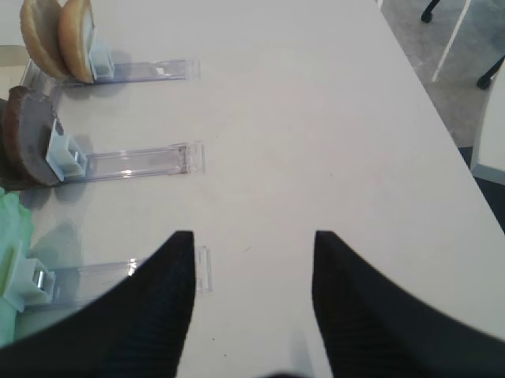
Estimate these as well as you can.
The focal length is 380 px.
Is the lettuce at (12, 229) positioned to the left or right of the gripper in this frame? Left.
how much further does the gripper need to advance to be level with the lettuce at (12, 229)
[centimetres] 15.2 centimeters.
